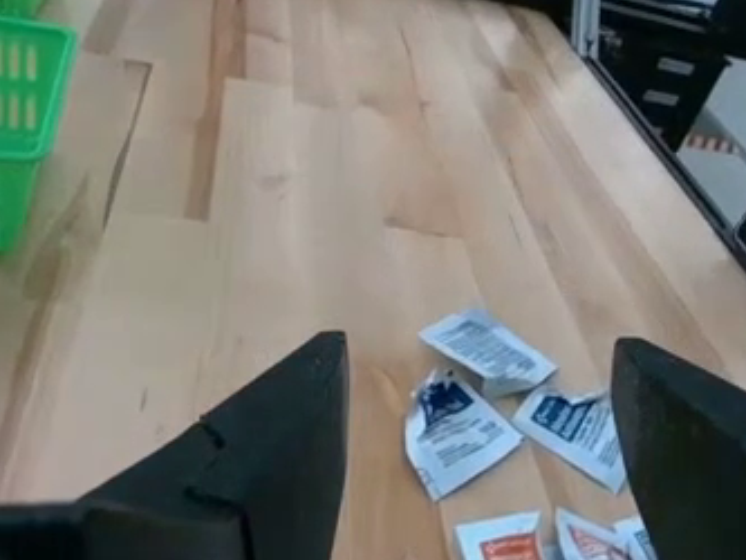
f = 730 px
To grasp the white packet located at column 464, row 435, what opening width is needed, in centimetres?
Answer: 3.7 cm
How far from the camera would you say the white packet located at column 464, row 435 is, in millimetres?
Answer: 280 mm
